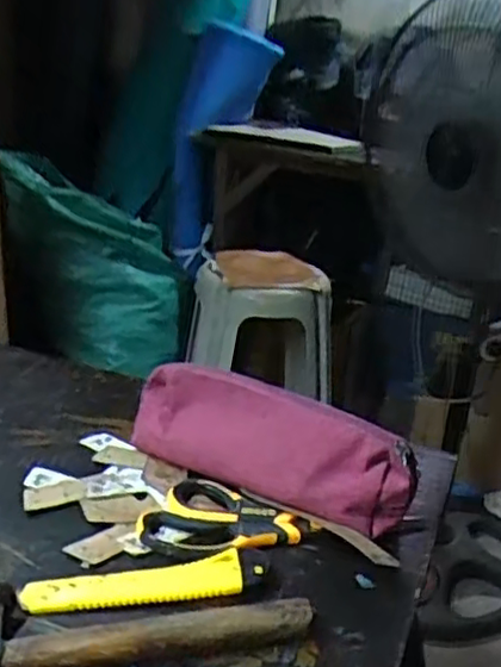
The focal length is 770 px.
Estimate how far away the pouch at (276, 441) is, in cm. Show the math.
Edges: (141, 394), (414, 497)
True size across the view ≈ 21.8 cm
Size in the image = sqrt((414 - 141)^2 + (497 - 394)^2) = 292 px
Distance = focal length * true size / size in the image = 770 * 21.8 / 292 = 57.5 cm
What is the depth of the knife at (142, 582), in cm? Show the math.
Edges: (19, 607), (269, 566)
True size across the view ≈ 15.6 cm
Size in the image = sqrt((269 - 19)^2 + (607 - 566)^2) = 253 px
Distance = focal length * true size / size in the image = 770 * 15.6 / 253 = 47.5 cm
